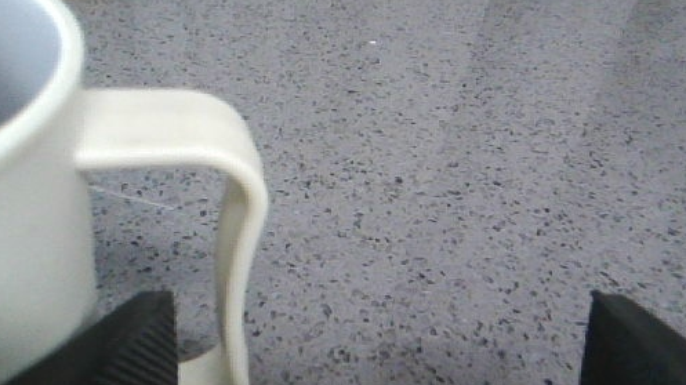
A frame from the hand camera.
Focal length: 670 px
<question>Please state the horizontal and vertical adjustment that aligns the gripper's axis with the cup at [26, 131].</question>
<answer>left: 4.0 centimetres, then up: 5.0 centimetres</answer>
